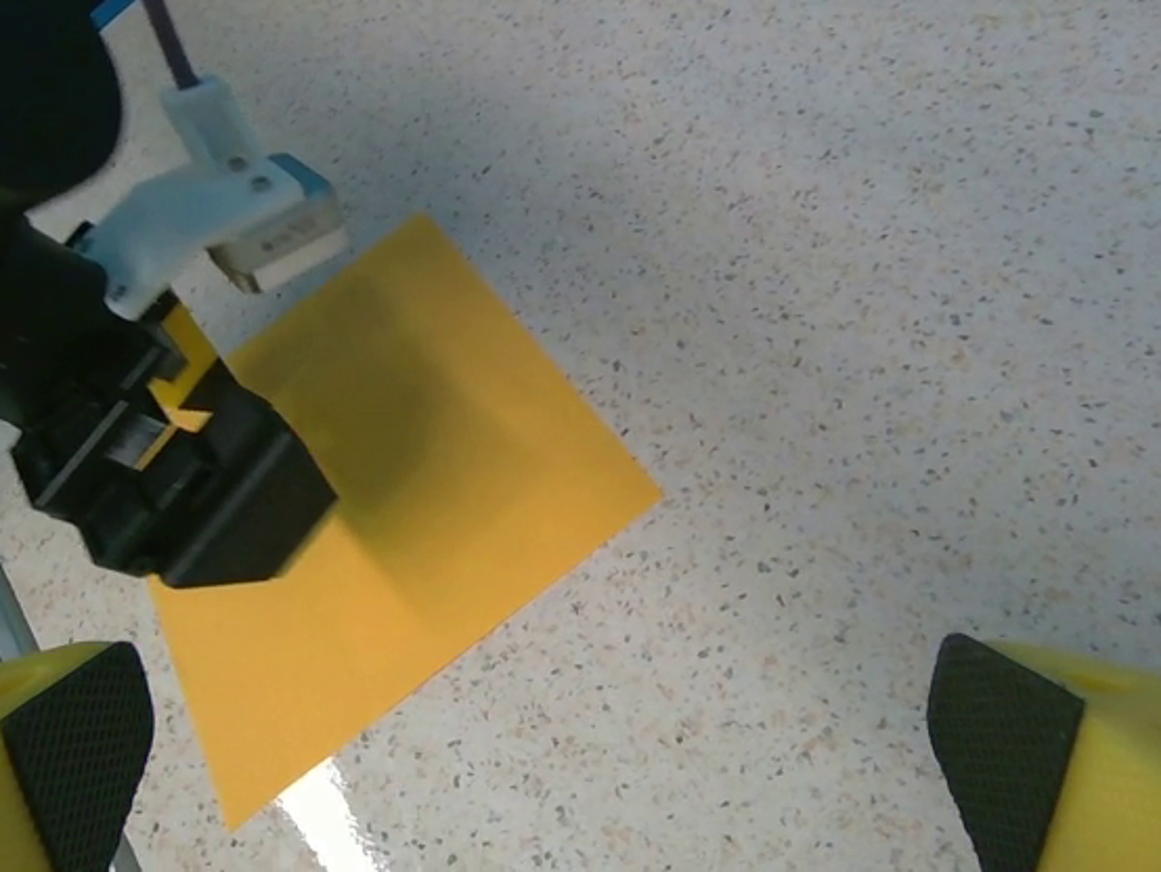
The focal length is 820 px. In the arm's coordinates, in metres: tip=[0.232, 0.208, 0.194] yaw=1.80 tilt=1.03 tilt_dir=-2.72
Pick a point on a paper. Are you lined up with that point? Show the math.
Paper: pixel (476, 474)
Going straight down, the gripper lands at: (731, 797)
Offset right in the picture ≈ -0.085 m
Offset up in the picture ≈ 0.118 m
Picture right, in the arm's axes = (cos(yaw), sin(yaw)) = (cos(1.80), sin(1.80)) = (-0.227, 0.974)
Picture up, in the arm's axes = (-sin(yaw), cos(yaw)) = (-0.974, -0.227)
Move = offset right · picture right + offset up · picture up = -0.085 · (-0.227, 0.974) + 0.118 · (-0.974, -0.227) = (-0.096, -0.110) m
New position = tip + move = (0.232, 0.208) + (-0.096, -0.110) = (0.136, 0.098) m
Distance to move = √((-0.096)² + (-0.110)²) = 0.146 m
Lined up (within 0.02 m)? 0.146 ≥ 0.02, so no
